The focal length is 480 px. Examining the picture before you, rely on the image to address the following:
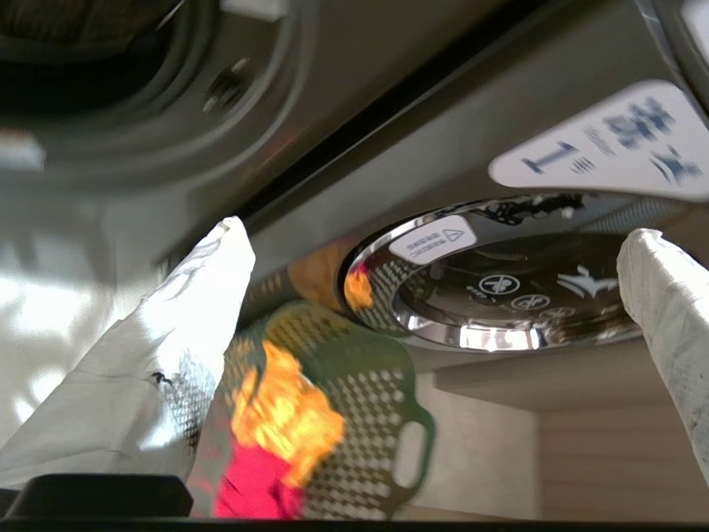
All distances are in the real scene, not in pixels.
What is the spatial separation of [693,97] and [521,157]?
4.65 inches

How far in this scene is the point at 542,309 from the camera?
707mm

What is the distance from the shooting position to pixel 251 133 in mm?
435

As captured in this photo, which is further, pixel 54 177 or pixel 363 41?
pixel 54 177

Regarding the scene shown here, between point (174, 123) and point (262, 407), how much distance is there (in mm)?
513

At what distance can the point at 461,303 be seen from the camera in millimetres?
709

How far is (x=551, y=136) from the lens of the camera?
0.34m

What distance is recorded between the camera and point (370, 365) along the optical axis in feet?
2.98

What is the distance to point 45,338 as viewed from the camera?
0.78m

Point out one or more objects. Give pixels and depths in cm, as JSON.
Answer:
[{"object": "laundry basket", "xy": [362, 414], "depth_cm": 90.4}]

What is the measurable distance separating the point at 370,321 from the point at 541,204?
38.1 cm

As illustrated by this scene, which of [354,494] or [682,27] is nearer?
[682,27]

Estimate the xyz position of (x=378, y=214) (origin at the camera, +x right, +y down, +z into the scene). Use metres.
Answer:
(0.024, -0.053, 0.495)

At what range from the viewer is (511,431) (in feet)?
4.58

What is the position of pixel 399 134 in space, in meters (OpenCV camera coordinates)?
(0.039, -0.114, 0.419)

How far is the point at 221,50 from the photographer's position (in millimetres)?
384

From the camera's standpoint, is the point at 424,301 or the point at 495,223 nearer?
the point at 495,223

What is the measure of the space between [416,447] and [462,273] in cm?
33.3
